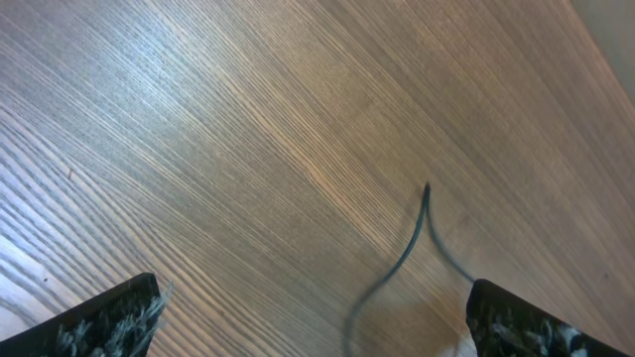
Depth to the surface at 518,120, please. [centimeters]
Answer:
37.0 centimeters
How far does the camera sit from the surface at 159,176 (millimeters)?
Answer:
265 millimeters
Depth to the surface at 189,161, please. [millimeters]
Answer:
271 millimeters
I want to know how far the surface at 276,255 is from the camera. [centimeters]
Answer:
29.5 centimeters
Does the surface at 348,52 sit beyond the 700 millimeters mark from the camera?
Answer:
no
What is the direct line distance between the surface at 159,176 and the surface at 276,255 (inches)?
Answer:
4.8 inches
